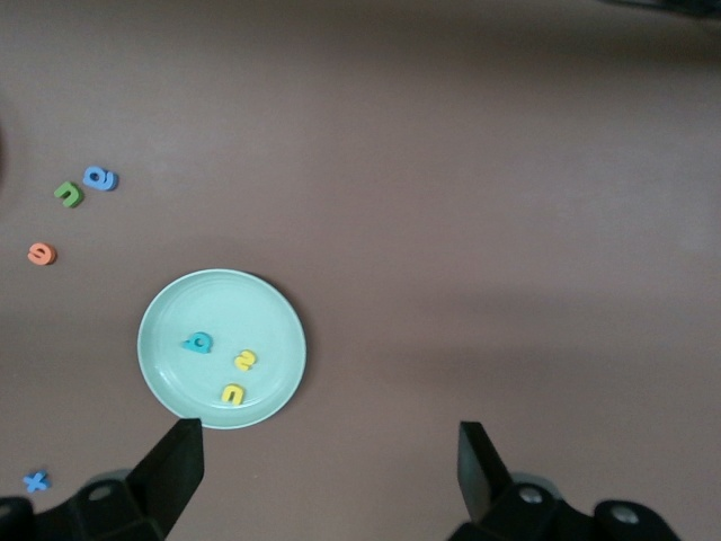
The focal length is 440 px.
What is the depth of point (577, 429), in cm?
57.1
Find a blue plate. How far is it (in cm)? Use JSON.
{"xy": [233, 307], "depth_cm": 53.1}
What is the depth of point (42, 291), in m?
0.53
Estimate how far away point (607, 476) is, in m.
0.58
